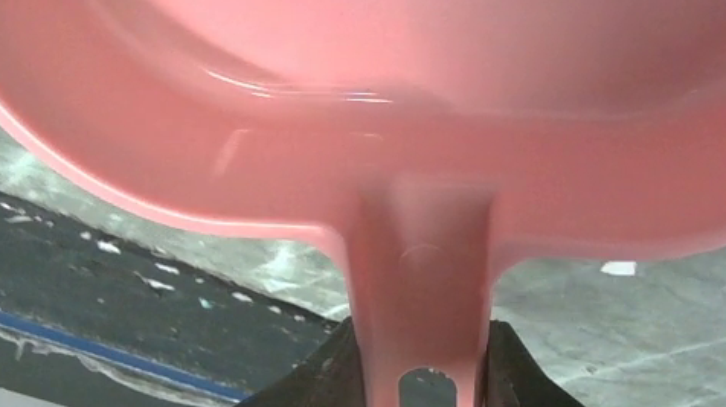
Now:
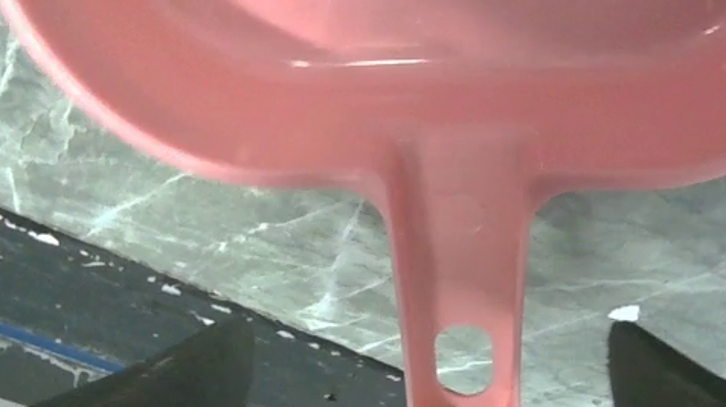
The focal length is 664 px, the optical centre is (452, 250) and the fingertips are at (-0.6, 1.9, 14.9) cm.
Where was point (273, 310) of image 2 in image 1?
[225, 269]
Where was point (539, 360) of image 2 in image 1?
[524, 323]
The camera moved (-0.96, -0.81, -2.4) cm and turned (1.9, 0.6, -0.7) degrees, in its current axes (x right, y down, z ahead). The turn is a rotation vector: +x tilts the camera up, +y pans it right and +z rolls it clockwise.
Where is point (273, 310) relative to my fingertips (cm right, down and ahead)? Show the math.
Match in image 1: (225, 269)
Lens distortion: small
Without the rotation = (225, 269) rotated by (-1.9, -0.6, 0.7) degrees = (217, 288)
Shift in x = 217 - 273 = -56 px
Pixels from centre = 217 - 452 = -235 px
Depth = (focal length * move right - pixels from centre * move ahead) / shift = (664 * (-0.96) - (-235) * (-2.4)) / (-56) = (-637.44 - 564) / (-56) = -1201.44 / (-56) = 21.5 cm
Right of the camera = (x - centre x) * depth / focal length = (273 - 452) * 21.5 / 664 = -5.8 cm
Down from the camera = (y - centre y) * depth / focal length = (310 - 250) * 21.5 / 664 = 1.9 cm
From the fingertips = (right, down, depth) - fingertips = (-5.8, 1.9, 21.5) - (-0.6, 1.9, 14.9) = (-5.2, 0.0, 6.6) cm
Between the fingers? no
